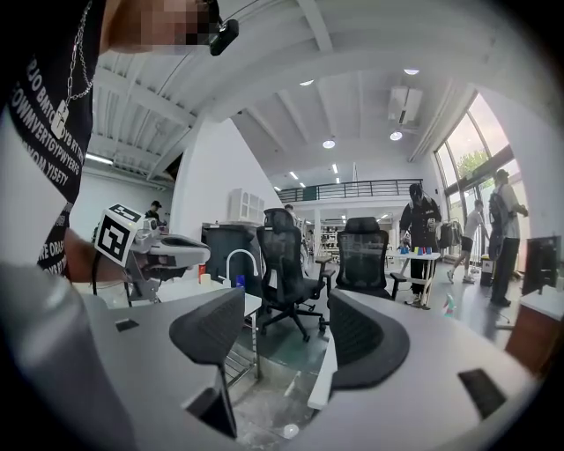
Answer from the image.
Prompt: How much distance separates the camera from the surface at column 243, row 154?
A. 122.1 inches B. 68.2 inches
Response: A

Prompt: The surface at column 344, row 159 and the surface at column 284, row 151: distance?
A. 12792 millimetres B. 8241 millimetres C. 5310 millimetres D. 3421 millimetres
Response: D

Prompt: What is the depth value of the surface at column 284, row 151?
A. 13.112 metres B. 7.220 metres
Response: B

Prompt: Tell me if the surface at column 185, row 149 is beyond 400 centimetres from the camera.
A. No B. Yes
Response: A

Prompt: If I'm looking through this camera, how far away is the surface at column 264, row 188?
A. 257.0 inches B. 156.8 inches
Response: B

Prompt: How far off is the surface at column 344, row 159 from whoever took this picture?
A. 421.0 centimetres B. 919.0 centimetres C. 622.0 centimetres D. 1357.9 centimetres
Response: C

